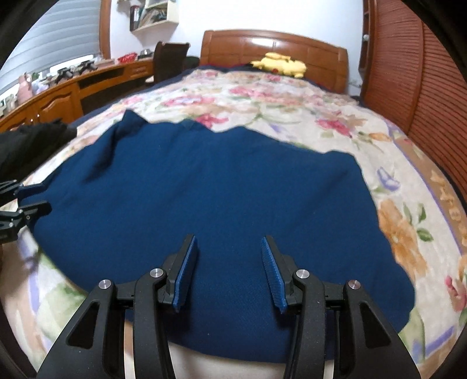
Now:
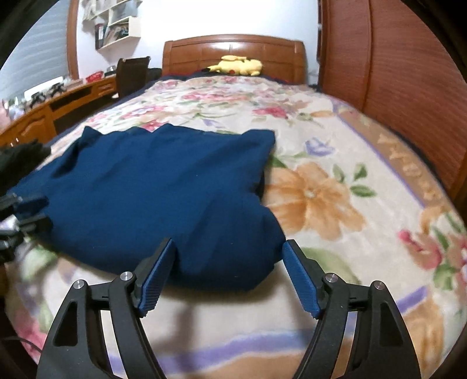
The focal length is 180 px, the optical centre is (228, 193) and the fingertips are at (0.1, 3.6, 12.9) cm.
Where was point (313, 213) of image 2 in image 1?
[400, 261]
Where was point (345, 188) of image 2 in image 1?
[414, 231]
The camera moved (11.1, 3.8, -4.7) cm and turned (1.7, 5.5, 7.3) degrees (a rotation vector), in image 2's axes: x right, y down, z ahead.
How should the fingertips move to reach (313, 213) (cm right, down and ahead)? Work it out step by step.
Match in image 1: (400, 261)
Lens distortion: too large to triangulate
Depth by eye ~ 20.0 cm
Right of the camera ~ 10.4 cm
Down from the camera ~ 2.5 cm
From the fingertips = (right, down, depth) - fingertips = (10.4, 2.5, 20.0) - (0.1, 3.6, 12.9) = (10.3, -1.1, 7.1) cm
Would the fingertips close on that exact spot? no
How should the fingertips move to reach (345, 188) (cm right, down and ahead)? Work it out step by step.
Match in image 1: (414, 231)
Lens distortion: too large to triangulate
Depth by eye ~ 24.3 cm
Right of the camera ~ 18.7 cm
Down from the camera ~ -0.8 cm
From the fingertips = (right, down, depth) - fingertips = (18.7, -0.8, 24.3) - (0.1, 3.6, 12.9) = (18.6, -4.4, 11.4) cm
Would the fingertips close on that exact spot? no
